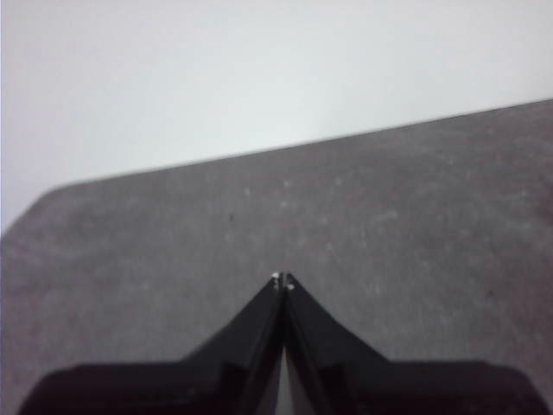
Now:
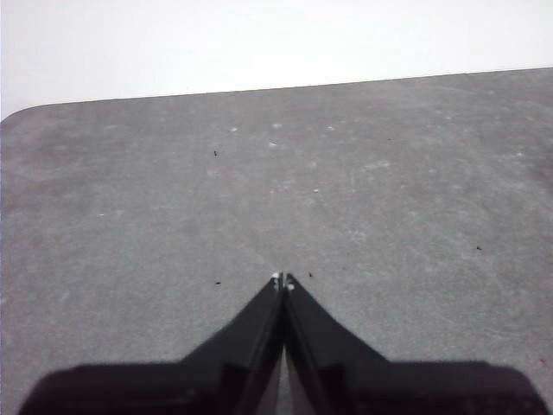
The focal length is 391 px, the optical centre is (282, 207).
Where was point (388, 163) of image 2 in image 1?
[396, 213]
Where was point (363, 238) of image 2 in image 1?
[377, 292]
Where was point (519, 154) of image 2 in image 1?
[523, 193]
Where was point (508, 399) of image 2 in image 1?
on the gripper
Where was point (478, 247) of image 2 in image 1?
[490, 292]
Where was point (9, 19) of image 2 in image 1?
[37, 111]
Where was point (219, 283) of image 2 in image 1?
hidden
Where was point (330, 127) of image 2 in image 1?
[338, 181]
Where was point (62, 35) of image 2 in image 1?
[86, 120]
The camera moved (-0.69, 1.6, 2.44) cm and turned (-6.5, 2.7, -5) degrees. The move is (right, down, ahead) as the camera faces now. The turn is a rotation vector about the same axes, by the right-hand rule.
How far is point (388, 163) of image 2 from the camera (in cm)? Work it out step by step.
Match in image 1: (396, 213)
Lens distortion: small
Without the rotation = (396, 213) rotated by (6.5, -2.7, 5) degrees = (378, 178)
Parallax in y = 178 - 163 = 15 px
Pixels from centre = 178 - 207 = -29 px
Depth = (focal length * move down - pixels from centre * move ahead) / parallax = (391 * 1.6 - (-29) * 2.44) / 15 = (625.6 - (-70.76)) / 15 = 696.36 / 15 = 46.4 cm
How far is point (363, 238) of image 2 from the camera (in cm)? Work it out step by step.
Match in image 1: (377, 292)
Lens distortion: small
Without the rotation = (377, 292) rotated by (6.5, -2.7, 5) degrees = (350, 253)
Parallax in y = 253 - 238 = 15 px
Pixels from centre = 253 - 207 = 46 px
Depth = (focal length * move down - pixels from centre * move ahead) / parallax = (391 * 1.6 - 46 * 2.44) / 15 = (625.6 - 112.24) / 15 = 513.36 / 15 = 34.2 cm
